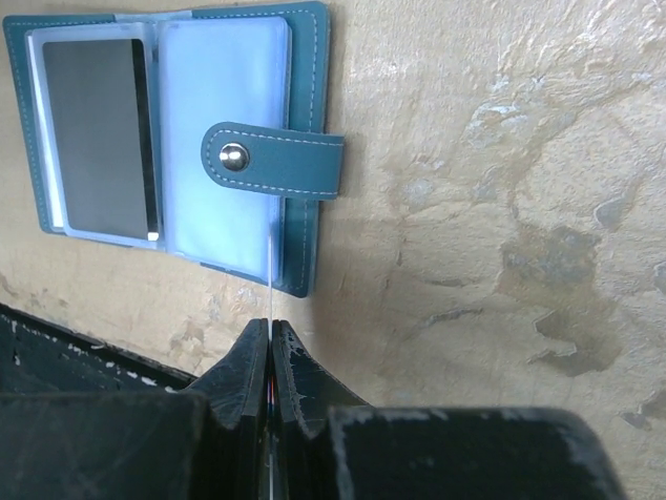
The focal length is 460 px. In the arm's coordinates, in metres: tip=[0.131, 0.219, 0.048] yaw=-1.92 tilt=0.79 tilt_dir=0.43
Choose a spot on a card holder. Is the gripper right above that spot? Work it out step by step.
Card holder: pixel (264, 158)
Going straight down, the gripper lands at: (331, 297)
Offset right in the picture ≈ -0.012 m
Offset up in the picture ≈ 0.055 m
Picture right, in the arm's axes = (cos(yaw), sin(yaw)) = (cos(-1.92), sin(-1.92)) = (-0.342, -0.940)
Picture up, in the arm's axes = (-sin(yaw), cos(yaw)) = (0.940, -0.342)
Move = offset right × picture right + offset up × picture up = -0.012 × (-0.342, -0.940) + 0.055 × (0.940, -0.342) = (0.056, -0.008) m
New position = tip + move = (0.131, 0.219) + (0.056, -0.008) = (0.187, 0.211) m
Distance to move = √(0.056² + (-0.008)²) = 0.057 m
Lined up (within 0.02 m)? 0.057 ≥ 0.02, so no
